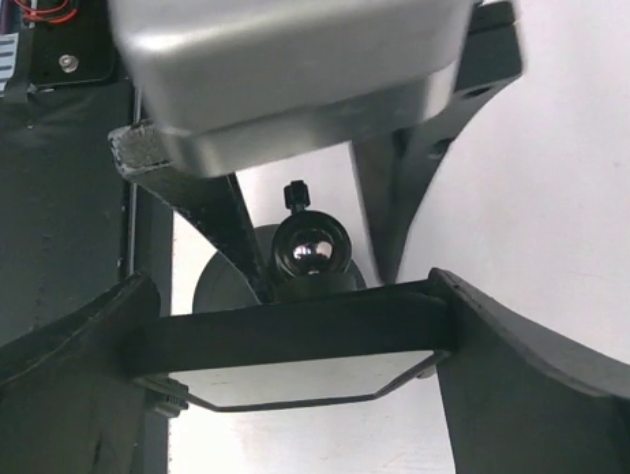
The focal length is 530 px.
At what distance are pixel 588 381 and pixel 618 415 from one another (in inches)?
0.57

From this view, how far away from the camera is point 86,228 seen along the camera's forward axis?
382 mm

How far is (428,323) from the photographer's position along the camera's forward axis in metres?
0.12

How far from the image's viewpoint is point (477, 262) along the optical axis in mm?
352

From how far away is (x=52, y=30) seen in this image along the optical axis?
412 mm

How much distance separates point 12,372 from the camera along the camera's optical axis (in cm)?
8.0

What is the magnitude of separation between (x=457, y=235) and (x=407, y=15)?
305 mm

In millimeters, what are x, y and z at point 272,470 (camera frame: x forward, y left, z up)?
(340, 27, -148)

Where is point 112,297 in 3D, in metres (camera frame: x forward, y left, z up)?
(0.123, 0.047, -0.014)

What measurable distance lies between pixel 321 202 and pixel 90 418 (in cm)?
28.1

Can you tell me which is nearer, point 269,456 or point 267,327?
point 267,327

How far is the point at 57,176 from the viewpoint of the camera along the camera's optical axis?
0.39 meters

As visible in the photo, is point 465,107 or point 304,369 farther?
point 465,107

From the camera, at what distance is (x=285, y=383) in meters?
0.14

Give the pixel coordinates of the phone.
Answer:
(297, 372)

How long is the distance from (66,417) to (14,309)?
33.4cm

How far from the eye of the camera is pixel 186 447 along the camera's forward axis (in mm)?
348

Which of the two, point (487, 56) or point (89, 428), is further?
point (487, 56)
